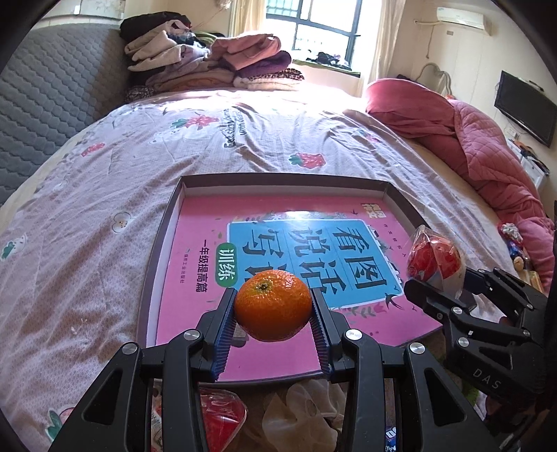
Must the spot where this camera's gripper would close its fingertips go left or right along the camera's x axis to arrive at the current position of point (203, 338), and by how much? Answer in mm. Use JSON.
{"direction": "left", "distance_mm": 27}

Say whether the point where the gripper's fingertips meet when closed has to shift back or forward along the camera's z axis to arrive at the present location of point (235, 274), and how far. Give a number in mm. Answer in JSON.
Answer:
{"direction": "forward", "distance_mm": 58}

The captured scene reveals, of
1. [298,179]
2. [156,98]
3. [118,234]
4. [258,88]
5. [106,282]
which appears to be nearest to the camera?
[106,282]

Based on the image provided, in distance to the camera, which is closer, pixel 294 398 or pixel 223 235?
pixel 294 398

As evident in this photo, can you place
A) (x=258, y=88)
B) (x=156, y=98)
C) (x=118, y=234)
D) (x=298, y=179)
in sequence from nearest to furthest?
(x=118, y=234)
(x=298, y=179)
(x=156, y=98)
(x=258, y=88)

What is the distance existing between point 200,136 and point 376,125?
0.524 metres

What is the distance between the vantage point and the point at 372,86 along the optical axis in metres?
0.649

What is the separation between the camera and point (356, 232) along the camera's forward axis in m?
0.244

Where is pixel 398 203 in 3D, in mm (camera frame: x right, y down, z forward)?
(182, -51, 277)

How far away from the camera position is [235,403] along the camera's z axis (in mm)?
83

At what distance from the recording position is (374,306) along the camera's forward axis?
17.5 centimetres

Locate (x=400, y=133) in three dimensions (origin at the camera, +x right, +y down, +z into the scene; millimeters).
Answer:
(469, -395, 637)

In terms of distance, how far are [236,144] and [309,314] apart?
1.150 feet

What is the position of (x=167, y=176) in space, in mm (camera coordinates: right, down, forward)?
(-158, -91, 279)

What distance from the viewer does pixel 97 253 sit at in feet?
0.570

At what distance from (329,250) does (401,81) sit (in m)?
0.828

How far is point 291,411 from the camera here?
82 millimetres

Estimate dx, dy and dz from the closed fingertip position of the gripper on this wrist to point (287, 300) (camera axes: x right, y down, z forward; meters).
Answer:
(0.006, -0.006, -0.033)

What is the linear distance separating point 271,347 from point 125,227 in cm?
20.5

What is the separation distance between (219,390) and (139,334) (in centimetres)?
6.6

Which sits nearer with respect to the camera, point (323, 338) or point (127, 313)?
point (323, 338)

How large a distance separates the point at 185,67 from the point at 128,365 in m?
1.252

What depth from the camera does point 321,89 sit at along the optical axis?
1.074m

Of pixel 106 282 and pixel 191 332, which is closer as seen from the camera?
pixel 191 332

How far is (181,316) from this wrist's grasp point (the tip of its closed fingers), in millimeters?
81

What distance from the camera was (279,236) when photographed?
8.89 inches

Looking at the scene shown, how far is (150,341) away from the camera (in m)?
0.122
